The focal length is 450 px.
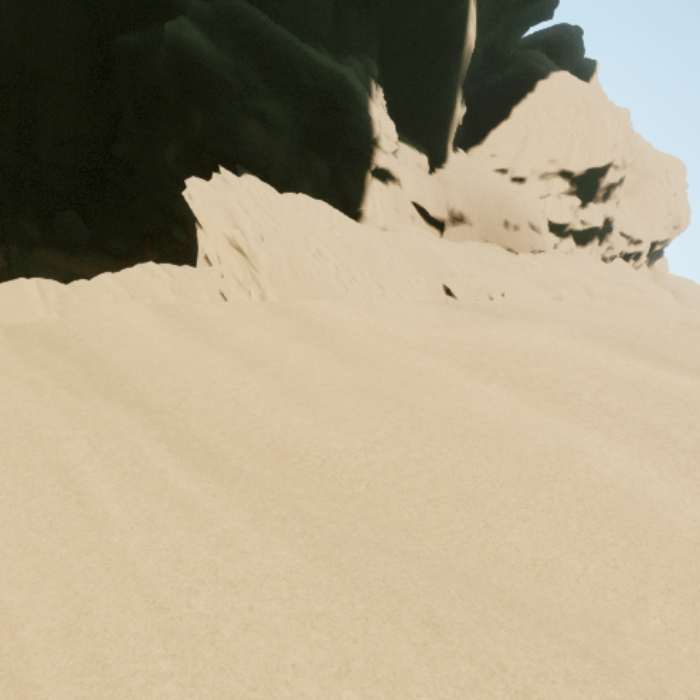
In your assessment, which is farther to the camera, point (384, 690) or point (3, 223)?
point (3, 223)

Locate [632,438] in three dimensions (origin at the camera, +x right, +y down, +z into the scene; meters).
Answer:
(1.39, 0.45, 2.35)

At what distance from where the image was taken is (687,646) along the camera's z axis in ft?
5.45

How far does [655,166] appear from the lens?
72317 millimetres

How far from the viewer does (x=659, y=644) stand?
1641mm

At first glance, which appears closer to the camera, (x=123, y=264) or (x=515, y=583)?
(x=515, y=583)

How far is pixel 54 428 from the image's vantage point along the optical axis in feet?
7.16

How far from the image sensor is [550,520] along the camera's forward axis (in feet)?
6.32

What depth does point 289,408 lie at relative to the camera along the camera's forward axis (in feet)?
8.44

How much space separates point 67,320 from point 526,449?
3.33 meters

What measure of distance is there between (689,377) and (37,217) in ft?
81.2

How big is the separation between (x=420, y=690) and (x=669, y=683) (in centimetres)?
83

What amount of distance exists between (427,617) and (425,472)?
2.39 ft

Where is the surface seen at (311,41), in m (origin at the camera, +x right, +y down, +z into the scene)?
(-2.22, -16.56, 25.65)

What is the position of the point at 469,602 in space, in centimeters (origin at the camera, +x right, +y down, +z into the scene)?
(41, 88, 155)

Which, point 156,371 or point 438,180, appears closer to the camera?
point 156,371

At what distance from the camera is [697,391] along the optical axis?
2666mm

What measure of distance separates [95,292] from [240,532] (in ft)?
41.3

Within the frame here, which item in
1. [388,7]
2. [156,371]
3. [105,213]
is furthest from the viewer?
[388,7]

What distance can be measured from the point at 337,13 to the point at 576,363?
106ft

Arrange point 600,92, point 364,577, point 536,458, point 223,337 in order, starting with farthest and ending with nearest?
point 600,92
point 223,337
point 536,458
point 364,577

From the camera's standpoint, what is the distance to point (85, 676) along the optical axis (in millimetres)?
1173

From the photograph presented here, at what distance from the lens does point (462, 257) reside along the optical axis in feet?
77.7
